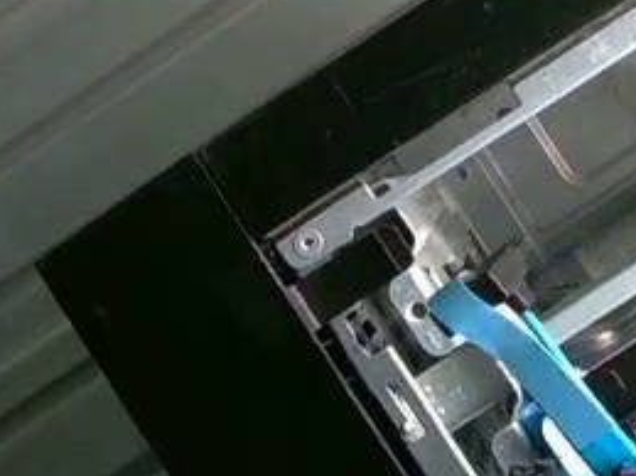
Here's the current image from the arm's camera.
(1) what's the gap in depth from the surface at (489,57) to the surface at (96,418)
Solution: Around 20.8 centimeters
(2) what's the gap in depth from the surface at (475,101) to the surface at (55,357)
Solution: Around 20.4 centimeters
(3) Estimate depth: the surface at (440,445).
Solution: Around 17.7 centimeters
